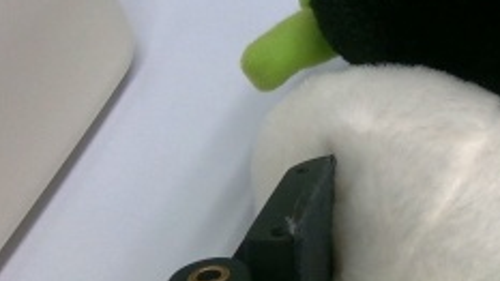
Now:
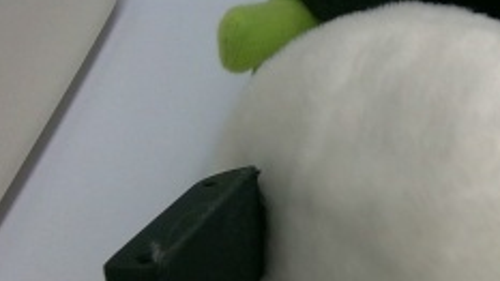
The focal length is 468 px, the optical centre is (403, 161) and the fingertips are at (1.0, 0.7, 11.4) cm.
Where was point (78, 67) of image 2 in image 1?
[86, 128]
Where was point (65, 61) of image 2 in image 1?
[74, 123]
